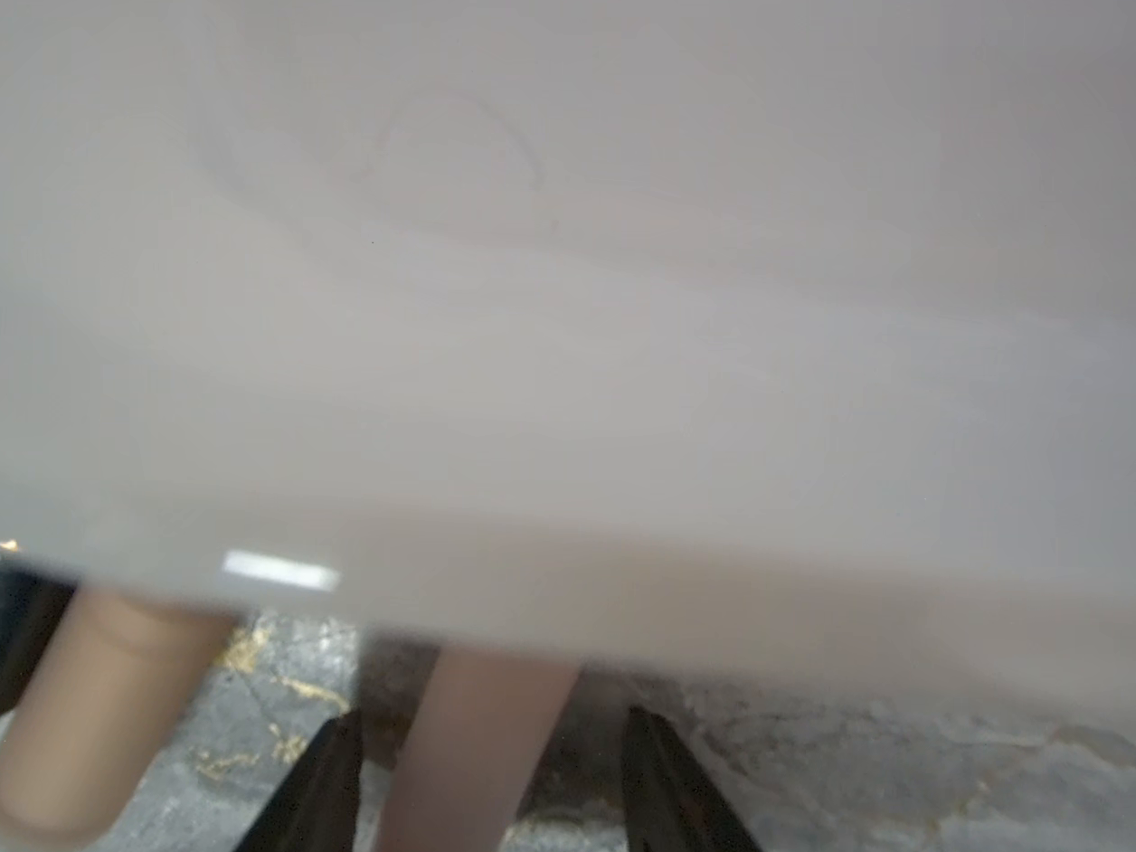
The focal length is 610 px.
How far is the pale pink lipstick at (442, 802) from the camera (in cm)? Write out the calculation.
True size: about 1.8 cm
Edge pixels: (391, 780), (505, 831)
Apparent size = sqrt((505 - 391)^2 + (831 - 780)^2) = 125 px
Distance = focal length * true size / apparent size = 610 * 1.8 / 125 = 8.8 cm
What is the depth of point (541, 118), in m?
0.082
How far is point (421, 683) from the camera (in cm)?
10.0
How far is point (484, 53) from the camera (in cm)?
8.1
